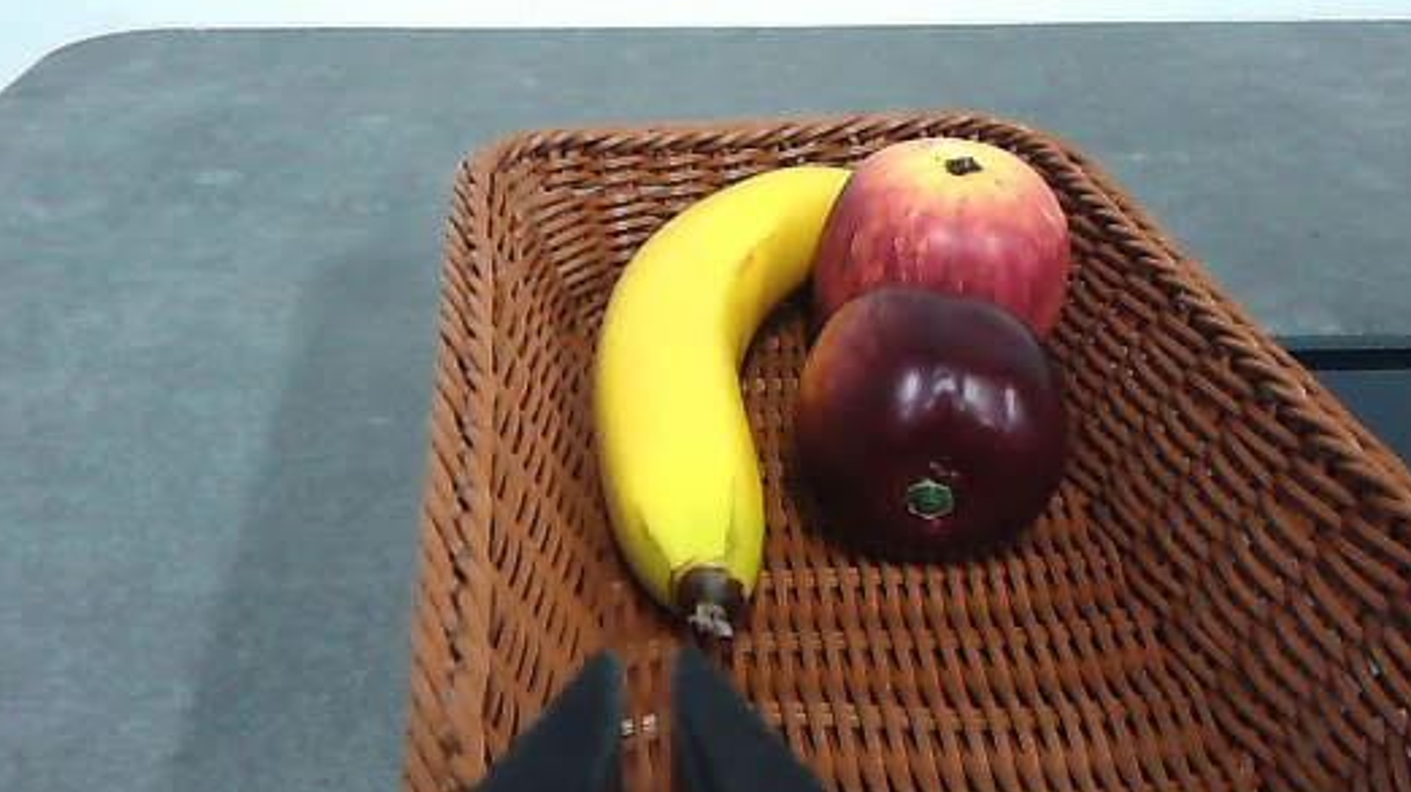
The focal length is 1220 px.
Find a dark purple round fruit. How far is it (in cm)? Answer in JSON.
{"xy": [931, 420], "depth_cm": 27.6}
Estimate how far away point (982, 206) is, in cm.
32.4
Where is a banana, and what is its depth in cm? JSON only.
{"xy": [682, 393], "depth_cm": 29.4}
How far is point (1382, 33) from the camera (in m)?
0.707
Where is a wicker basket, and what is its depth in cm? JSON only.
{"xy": [523, 555], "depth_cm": 24.9}
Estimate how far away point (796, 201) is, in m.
0.375
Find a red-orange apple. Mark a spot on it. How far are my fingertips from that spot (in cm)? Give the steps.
Where the fingertips would meet: at (657, 685), depth ≈ 12.3 cm
Red-orange apple: at (944, 228), depth ≈ 32.1 cm
Forward = object depth - fingertip depth = 32.1 - 12.3 = 19.8 cm
Right of the fingertips ≈ 7.7 cm
Down from the fingertips ≈ -7.2 cm
Total distance = √(forward² + right² + down²) = √(19.8² + 7.7² + (-7.2)²) = 22.4 cm
